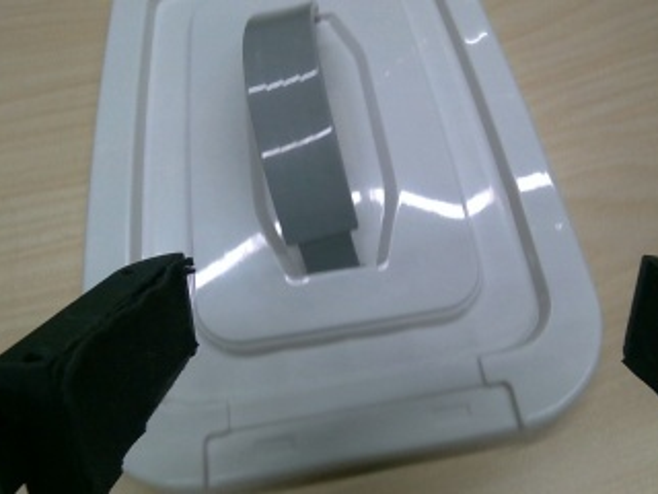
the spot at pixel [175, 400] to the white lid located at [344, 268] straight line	67 mm.
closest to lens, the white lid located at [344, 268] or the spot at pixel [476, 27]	The white lid located at [344, 268].
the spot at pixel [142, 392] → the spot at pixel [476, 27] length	204 mm.
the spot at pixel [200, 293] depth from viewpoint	153 mm.
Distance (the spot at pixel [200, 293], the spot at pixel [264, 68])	78 mm.
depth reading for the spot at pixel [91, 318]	67 mm.
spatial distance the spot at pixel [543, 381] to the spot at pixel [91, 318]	124 mm.
